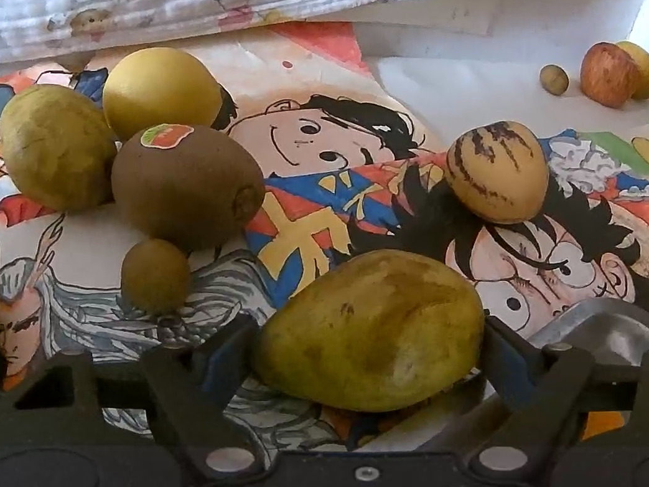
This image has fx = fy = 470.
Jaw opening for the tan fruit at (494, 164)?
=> 4.9cm
